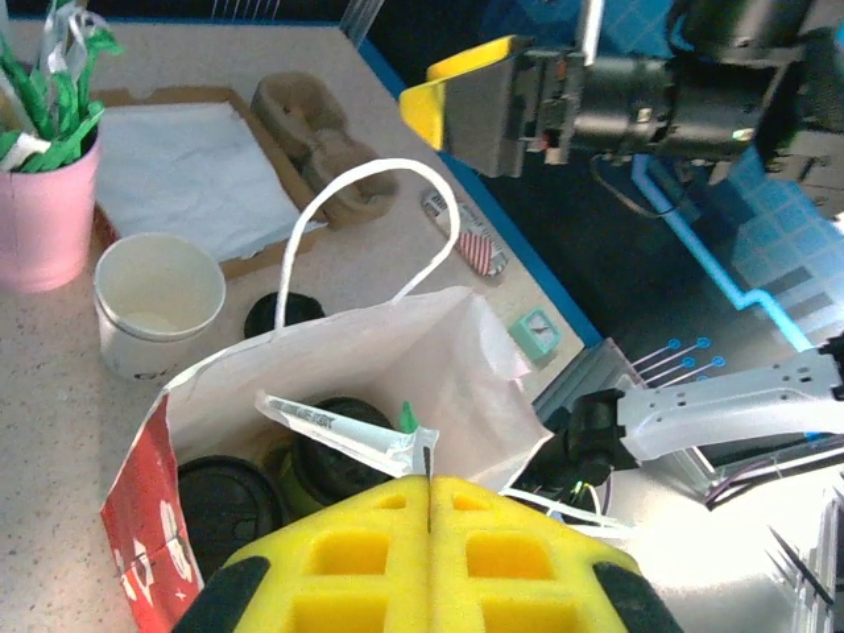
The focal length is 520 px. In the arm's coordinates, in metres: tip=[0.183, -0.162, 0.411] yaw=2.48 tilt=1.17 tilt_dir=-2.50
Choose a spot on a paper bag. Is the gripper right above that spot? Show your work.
Paper bag: at (449, 356)
Spot straight below the gripper: (136, 631)
Error right in the picture ≈ 0.135 m
Error up in the picture ≈ 0.170 m
Picture right, in the arm's axes = (cos(yaw), sin(yaw)) = (cos(2.48), sin(2.48)) = (-0.789, 0.614)
Picture up, in the arm's axes = (-sin(yaw), cos(yaw)) = (-0.614, -0.789)
Move = error right × picture right + error up × picture up = 0.135 × (-0.789, 0.614) + 0.170 × (-0.614, -0.789) = (-0.211, -0.051) m
New position = tip + move = (0.183, -0.162) + (-0.211, -0.051) = (-0.028, -0.213) m
Length of the move = √((-0.211)² + (-0.051)²) = 0.217 m
Lined up (within 0.02 m)? 0.217 ≥ 0.02, so no
